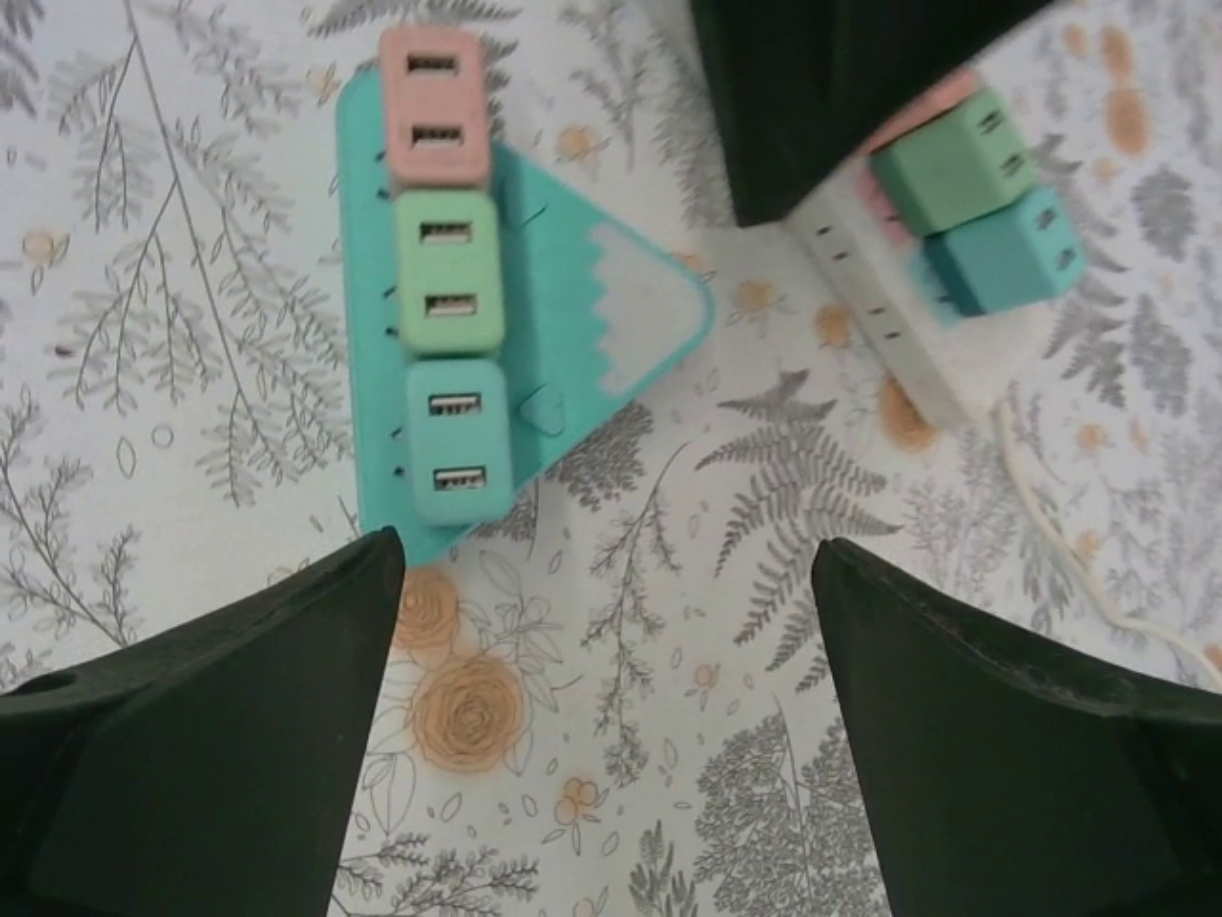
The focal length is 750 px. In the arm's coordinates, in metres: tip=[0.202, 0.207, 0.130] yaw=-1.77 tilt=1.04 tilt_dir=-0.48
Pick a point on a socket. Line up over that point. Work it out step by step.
Socket: pixel (592, 325)
Spot straight below the gripper: (459, 543)
Error right in the picture: about 0.029 m
Error up in the picture: about 0.069 m
Picture right, in the arm's axes = (cos(yaw), sin(yaw)) = (cos(-1.77), sin(-1.77)) = (-0.198, -0.980)
Picture up, in the arm's axes = (-sin(yaw), cos(yaw)) = (0.980, -0.198)
Move = error right * picture right + error up * picture up = 0.029 * (-0.198, -0.980) + 0.069 * (0.980, -0.198) = (0.062, -0.042) m
Goal = tip + move = (0.202, 0.207) + (0.062, -0.042) = (0.264, 0.165) m
Distance to move = sqrt(0.062^2 + (-0.042)^2) = 0.075 m
Lined up before the move (within 0.02 m)? 0.075 >= 0.02, so no
